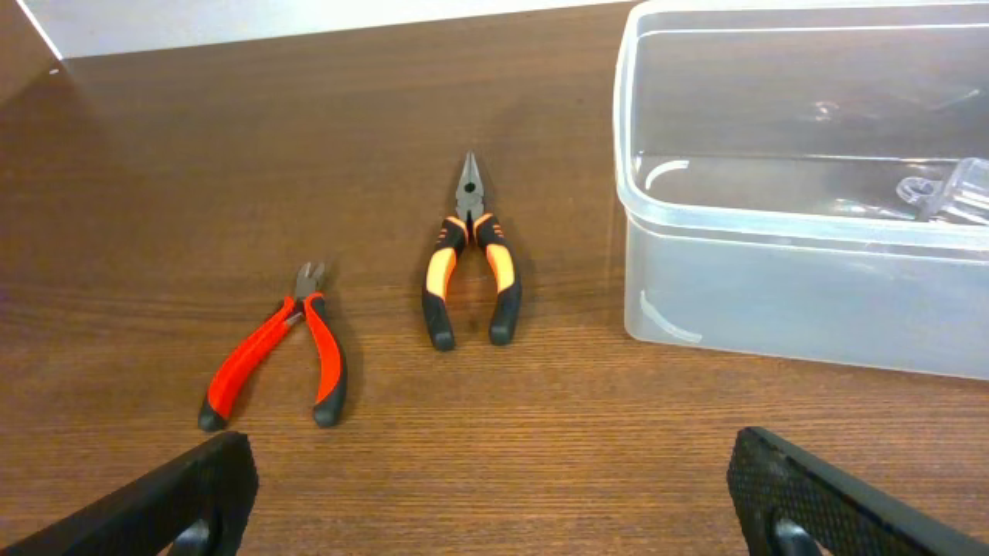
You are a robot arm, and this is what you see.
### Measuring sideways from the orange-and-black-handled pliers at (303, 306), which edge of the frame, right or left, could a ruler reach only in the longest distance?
right

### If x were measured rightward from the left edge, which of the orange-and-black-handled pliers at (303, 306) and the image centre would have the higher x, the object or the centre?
the centre

